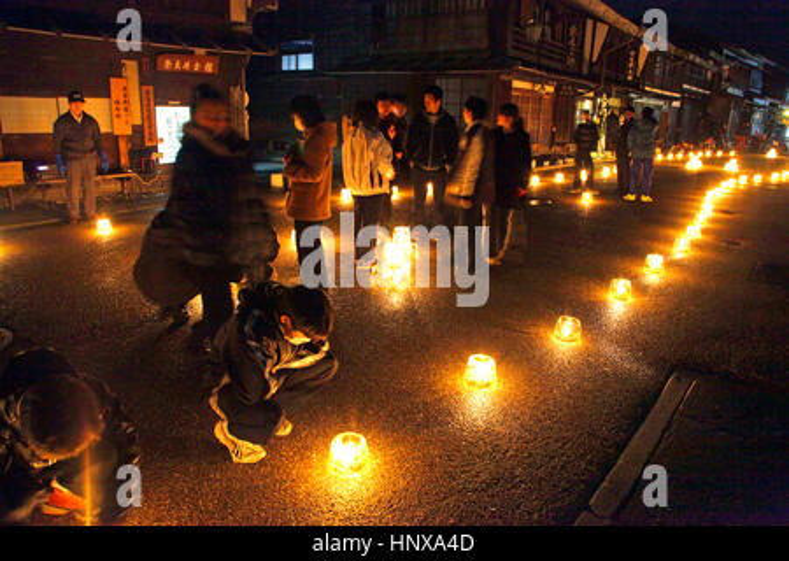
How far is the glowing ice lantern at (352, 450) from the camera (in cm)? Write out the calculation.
Edges: (349, 431), (349, 474)
Actual size: about 25.4 cm
Size in the image = 474 - 431 = 43 px
Focal length: about 560 px
Distance from the camera = focal length * actual size / size in the image = 560 * 25.4 / 43 = 330.8 cm
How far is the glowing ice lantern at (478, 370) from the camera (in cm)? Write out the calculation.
Edges: (480, 353), (480, 387)
Actual size: about 26.8 cm
Size in the image = 387 - 353 = 34 px
Distance from the camera = focal length * actual size / size in the image = 560 * 26.8 / 34 = 441.4 cm
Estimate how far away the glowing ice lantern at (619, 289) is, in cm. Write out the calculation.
Edges: (620, 277), (620, 301)
Actual size: about 27.3 cm
Size in the image = 301 - 277 = 24 px
Distance from the camera = focal length * actual size / size in the image = 560 * 27.3 / 24 = 637.0 cm
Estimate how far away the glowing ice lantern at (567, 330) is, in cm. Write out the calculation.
Edges: (567, 315), (567, 343)
Actual size: about 26.6 cm
Size in the image = 343 - 315 = 28 px
Distance from the camera = focal length * actual size / size in the image = 560 * 26.6 / 28 = 532.0 cm
